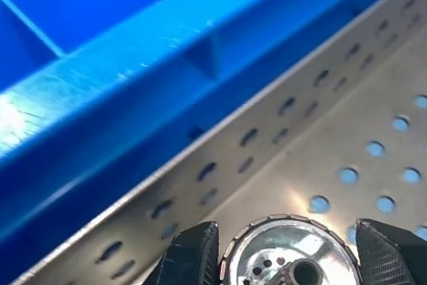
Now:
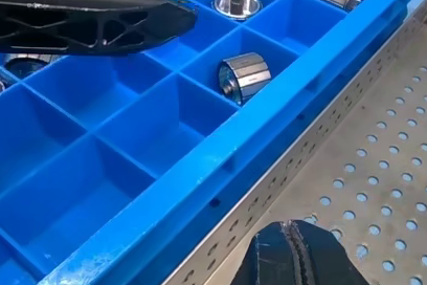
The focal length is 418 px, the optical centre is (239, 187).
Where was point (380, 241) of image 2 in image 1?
out of view
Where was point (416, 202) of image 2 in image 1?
out of view
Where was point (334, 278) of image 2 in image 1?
on the gripper
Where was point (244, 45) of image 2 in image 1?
out of view
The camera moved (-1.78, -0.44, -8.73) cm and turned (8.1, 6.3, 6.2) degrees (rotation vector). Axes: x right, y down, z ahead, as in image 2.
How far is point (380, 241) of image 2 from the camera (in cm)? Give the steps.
In image 1: out of view, so can't triangulate
Depth by eye ≈ 23.4 cm
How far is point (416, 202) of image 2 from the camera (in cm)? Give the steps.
In image 1: out of view, so can't triangulate
Depth by eye ≈ 25.2 cm
